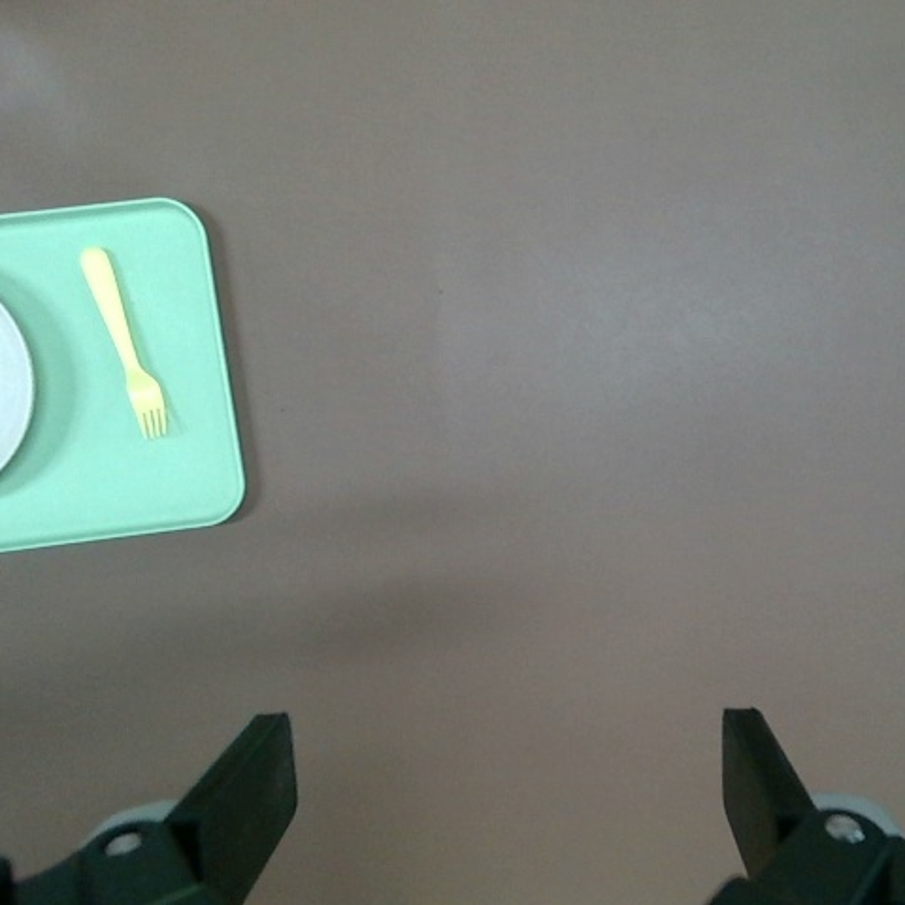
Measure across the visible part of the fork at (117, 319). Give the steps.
Physical size ≈ 16.0 cm
Opposite edges: (91, 247), (160, 436)
Apparent size = √((160 − 91)² + (436 − 247)²) = 201 px
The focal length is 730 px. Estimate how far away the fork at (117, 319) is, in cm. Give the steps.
Depth = focal length × physical size ÷ apparent size = 730 × 16.0 ÷ 201 = 58.1 cm
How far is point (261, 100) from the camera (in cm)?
58.1
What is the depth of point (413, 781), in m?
0.632
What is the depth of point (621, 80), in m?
0.591
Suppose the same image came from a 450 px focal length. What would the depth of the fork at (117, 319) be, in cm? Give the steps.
Depth = focal length × physical size ÷ apparent size = 450 × 16.0 ÷ 201 = 35.8 cm
